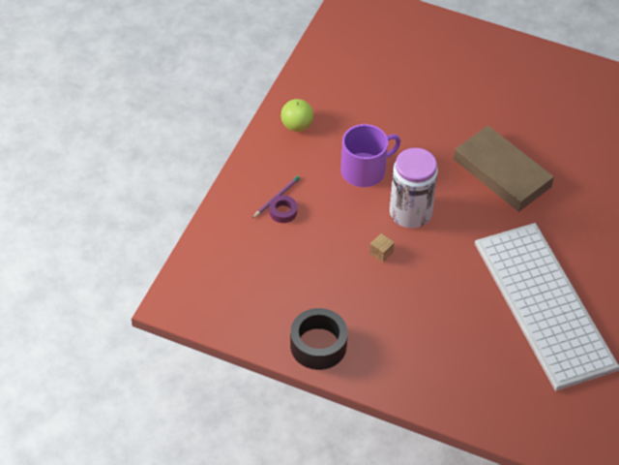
Is the mug at pixel <366, 155> out past 600 centimetres from the camera? True or false? false
Depth of the keyboard at pixel <546, 307> from the viewer? Report lengths in centimetres. Roughly is fine. Say it as you would aloud. two hundred ninety-four centimetres
What's the distance to the block at pixel <381, 248> from the camera position? Report lengths in centimetres. Roughly is fine. Say it as you would aloud. three hundred centimetres
Estimate depth: the spot at <353, 169>. Report lengths in centimetres. Roughly is fine. Say it as you would aloud. three hundred ten centimetres
